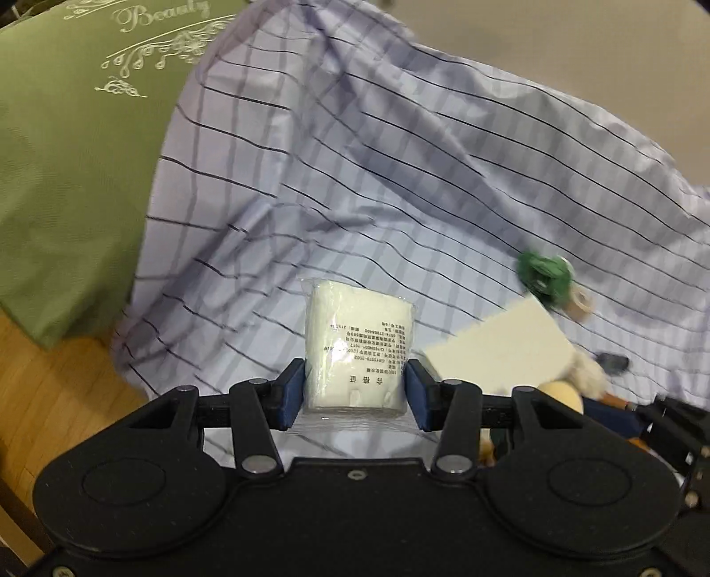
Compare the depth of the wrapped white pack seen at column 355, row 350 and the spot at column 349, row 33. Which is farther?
The spot at column 349, row 33 is farther.
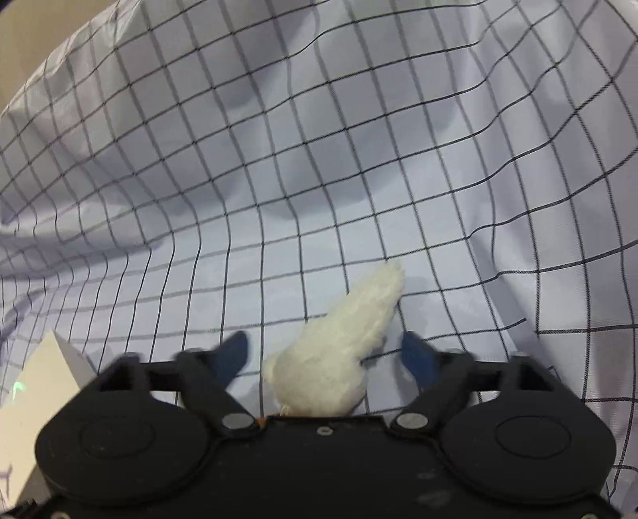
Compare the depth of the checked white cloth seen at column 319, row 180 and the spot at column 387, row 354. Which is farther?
The checked white cloth seen at column 319, row 180 is farther.
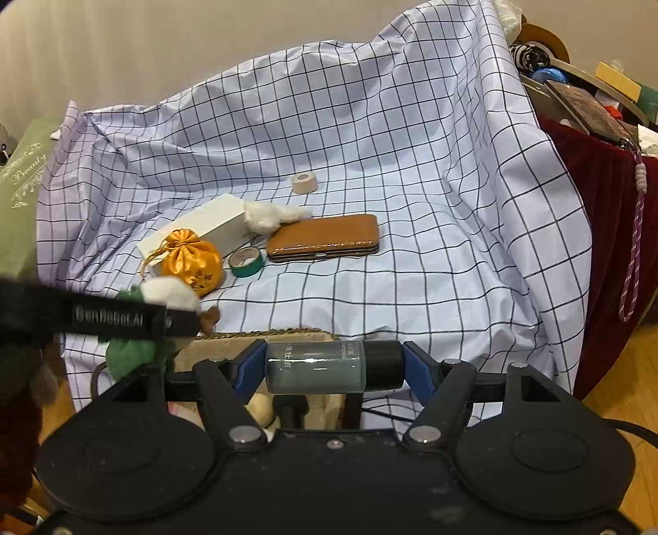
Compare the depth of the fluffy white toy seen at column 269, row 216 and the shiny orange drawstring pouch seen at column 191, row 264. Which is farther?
The fluffy white toy is farther.
